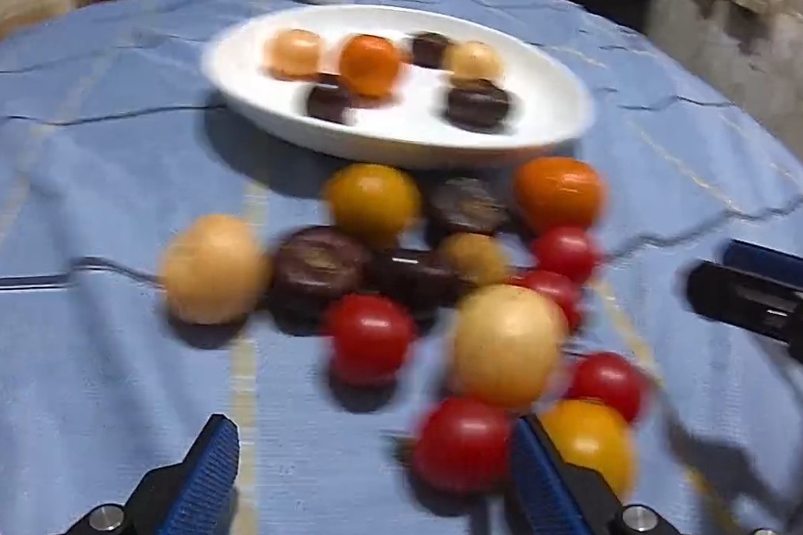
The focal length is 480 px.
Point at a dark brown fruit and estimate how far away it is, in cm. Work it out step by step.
Position in the image: (316, 265)
Edges: (305, 321), (329, 227)
Apparent size = √((329 − 305)² + (321 − 227)²) = 97 px
Actual size ≈ 3.8 cm
Distance = focal length × actual size ÷ apparent size = 480 × 3.8 ÷ 97 = 18.8 cm
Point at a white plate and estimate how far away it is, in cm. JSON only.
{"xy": [550, 114], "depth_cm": 29.6}
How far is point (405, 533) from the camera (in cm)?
13.0
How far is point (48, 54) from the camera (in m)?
0.39
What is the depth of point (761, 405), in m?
0.16
